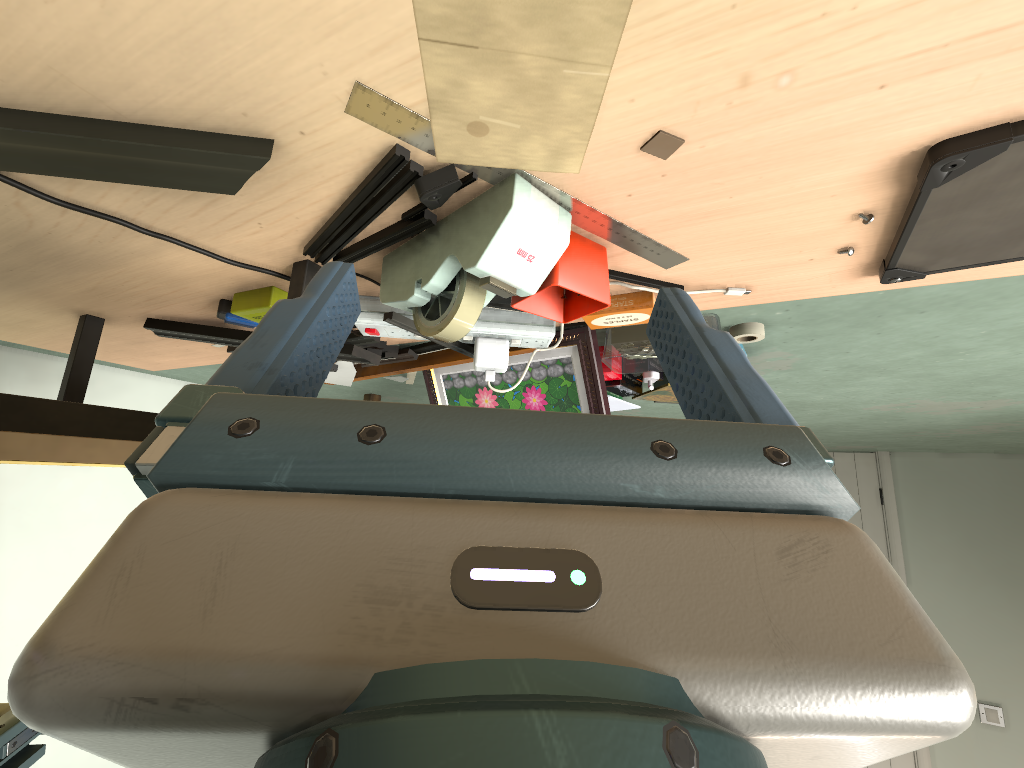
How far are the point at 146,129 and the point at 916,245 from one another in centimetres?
61.9

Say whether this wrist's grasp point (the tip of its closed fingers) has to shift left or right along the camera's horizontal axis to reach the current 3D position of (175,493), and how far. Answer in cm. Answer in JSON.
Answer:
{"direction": "left", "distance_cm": 4.6}

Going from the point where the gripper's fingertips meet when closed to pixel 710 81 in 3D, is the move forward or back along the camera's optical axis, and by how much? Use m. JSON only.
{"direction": "forward", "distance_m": 0.083}

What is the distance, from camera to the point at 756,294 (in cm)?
50.9

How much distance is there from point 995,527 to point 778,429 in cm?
326.7

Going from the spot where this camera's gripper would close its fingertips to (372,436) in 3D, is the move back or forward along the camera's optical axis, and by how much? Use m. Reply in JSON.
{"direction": "back", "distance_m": 0.090}

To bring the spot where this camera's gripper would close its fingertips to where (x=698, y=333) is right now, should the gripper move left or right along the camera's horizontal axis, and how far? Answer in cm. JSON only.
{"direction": "right", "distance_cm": 6.0}

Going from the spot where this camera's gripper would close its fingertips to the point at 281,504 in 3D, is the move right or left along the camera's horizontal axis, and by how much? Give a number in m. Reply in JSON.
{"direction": "left", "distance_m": 0.031}

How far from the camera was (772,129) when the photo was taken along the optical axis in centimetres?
27.4

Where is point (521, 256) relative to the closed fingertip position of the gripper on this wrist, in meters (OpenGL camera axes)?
(0.009, 0.072, -0.186)

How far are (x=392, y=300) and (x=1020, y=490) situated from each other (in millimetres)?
3262

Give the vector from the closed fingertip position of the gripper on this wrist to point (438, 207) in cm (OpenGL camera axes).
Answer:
(-6.0, 11.5, -19.5)

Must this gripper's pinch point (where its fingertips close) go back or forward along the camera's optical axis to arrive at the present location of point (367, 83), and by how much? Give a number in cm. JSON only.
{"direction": "forward", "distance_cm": 9.5}

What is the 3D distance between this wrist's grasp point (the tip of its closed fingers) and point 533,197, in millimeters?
207

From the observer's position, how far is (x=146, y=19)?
8.85 inches

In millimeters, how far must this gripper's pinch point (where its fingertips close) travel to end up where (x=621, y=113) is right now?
188

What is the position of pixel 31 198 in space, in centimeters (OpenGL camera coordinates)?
(-44.0, 17.0, -39.0)

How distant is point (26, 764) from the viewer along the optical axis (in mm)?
349

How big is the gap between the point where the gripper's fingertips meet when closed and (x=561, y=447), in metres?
0.098

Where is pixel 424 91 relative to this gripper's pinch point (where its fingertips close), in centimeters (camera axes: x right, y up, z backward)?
(-5.2, 14.6, -9.9)
